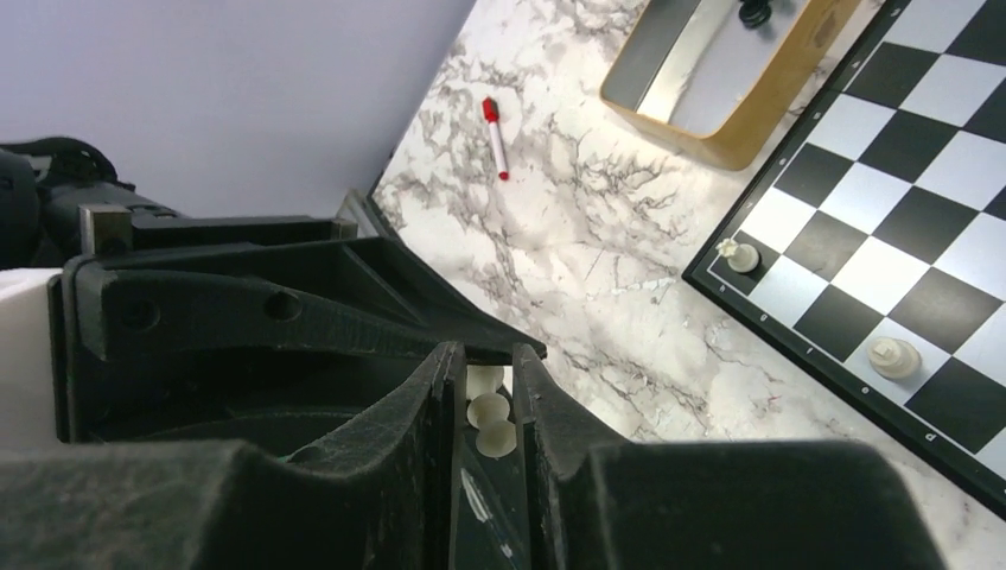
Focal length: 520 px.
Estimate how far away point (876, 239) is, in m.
0.27
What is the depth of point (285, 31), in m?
0.61
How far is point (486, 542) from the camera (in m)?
0.43
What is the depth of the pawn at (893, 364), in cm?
26.0
